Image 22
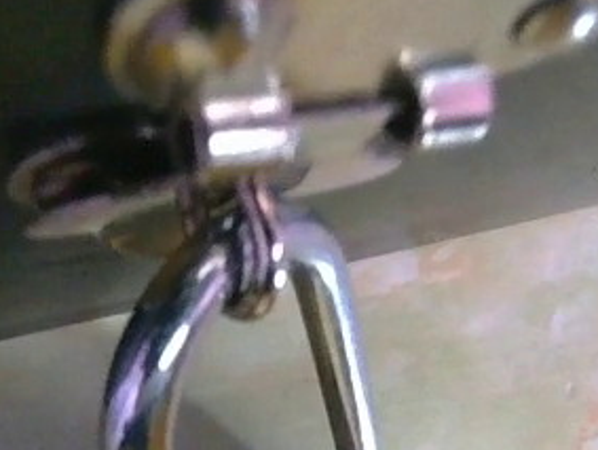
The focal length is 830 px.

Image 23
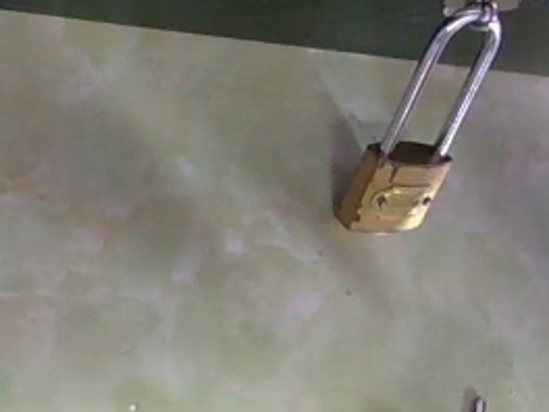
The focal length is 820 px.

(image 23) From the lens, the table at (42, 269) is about 19.3 cm away.
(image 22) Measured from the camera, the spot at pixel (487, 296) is 12.7 cm away.
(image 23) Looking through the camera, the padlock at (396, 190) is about 23.6 cm away.
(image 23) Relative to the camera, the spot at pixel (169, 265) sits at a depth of 21.3 cm.
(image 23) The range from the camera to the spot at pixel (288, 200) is 23.8 cm.
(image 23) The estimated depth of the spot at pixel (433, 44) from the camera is 21.4 cm.
